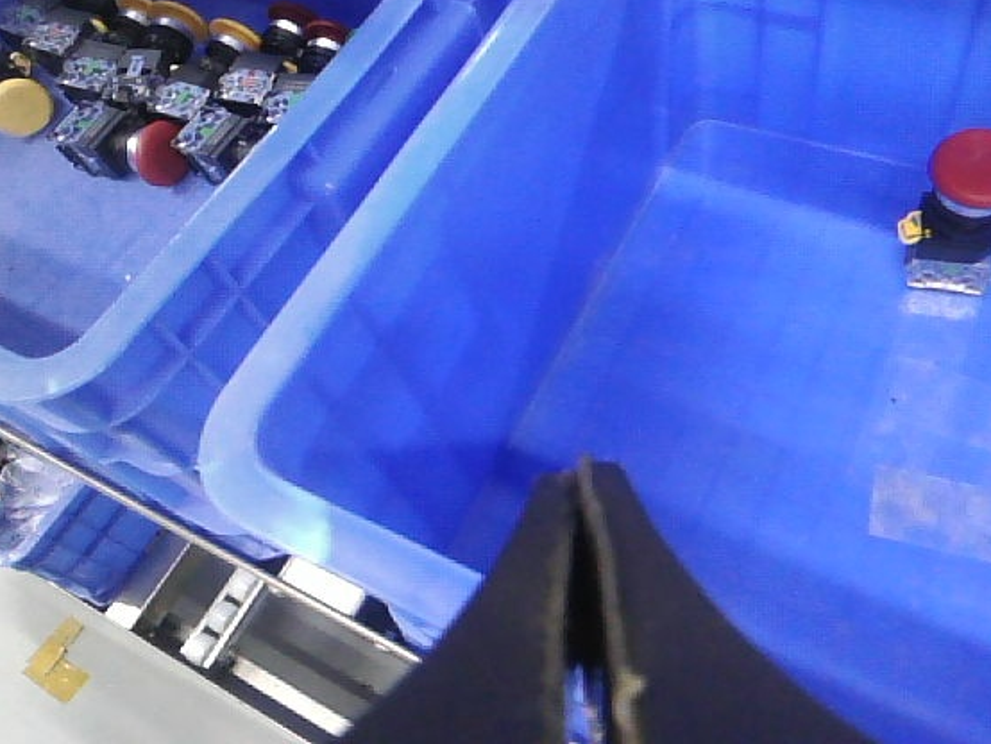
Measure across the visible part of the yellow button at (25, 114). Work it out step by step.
Real size: about 3.5 cm
Opposite edges: (25, 79), (25, 136)
Size in the image = 136 - 79 = 57 px
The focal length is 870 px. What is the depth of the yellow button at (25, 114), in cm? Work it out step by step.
Distance from the camera = focal length * real size / size in the image = 870 * 3.5 / 57 = 53.4 cm
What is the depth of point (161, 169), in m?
0.501
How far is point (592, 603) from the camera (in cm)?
9.3
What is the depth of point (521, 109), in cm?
30.8
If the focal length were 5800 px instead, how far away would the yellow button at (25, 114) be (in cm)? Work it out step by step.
Distance from the camera = focal length * real size / size in the image = 5800 * 3.5 / 57 = 356.1 cm
